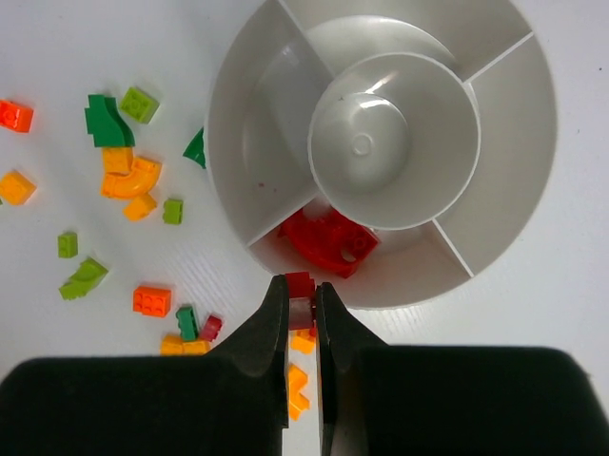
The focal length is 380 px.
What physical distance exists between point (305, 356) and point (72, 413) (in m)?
0.264

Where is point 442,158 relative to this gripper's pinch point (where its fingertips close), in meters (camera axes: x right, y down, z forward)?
(0.061, -0.055, 0.018)

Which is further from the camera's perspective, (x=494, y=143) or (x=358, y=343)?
(x=494, y=143)

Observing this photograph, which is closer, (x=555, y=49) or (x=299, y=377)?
(x=555, y=49)

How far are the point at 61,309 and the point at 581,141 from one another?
1.257 feet

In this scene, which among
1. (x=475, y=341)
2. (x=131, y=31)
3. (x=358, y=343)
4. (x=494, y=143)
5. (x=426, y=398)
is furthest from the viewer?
(x=475, y=341)

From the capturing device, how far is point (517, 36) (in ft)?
0.494

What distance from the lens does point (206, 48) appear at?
9.18 inches

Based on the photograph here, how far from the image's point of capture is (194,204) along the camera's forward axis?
256 millimetres

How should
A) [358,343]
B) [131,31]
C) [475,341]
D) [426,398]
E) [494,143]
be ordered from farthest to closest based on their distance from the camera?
1. [475,341]
2. [131,31]
3. [494,143]
4. [358,343]
5. [426,398]

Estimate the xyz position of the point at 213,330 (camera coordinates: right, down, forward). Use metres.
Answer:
(-0.071, 0.071, 0.272)

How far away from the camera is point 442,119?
162 mm

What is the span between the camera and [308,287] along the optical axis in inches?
5.41

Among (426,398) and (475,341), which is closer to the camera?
(426,398)

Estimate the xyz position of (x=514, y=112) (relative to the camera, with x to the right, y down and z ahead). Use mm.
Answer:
(95, -56, 174)

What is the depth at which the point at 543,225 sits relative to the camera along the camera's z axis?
258 mm

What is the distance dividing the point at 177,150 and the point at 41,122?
0.090 meters

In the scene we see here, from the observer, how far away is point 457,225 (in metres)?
0.208

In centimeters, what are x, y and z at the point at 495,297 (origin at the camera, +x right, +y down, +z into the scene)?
(13.4, 4.8, 27.1)

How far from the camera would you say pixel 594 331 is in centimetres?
27.6

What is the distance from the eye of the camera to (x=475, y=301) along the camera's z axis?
27.2cm

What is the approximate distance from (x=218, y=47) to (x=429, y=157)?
14.9 centimetres

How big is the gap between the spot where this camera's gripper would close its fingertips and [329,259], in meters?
0.055

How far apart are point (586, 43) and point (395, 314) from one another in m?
0.215

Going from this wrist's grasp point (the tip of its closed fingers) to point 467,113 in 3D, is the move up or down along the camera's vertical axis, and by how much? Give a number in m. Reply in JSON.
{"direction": "up", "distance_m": 0.065}

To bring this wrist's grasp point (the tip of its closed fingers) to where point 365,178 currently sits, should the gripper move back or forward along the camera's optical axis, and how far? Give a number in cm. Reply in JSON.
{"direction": "forward", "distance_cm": 8.4}

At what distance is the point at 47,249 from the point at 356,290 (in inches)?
8.78
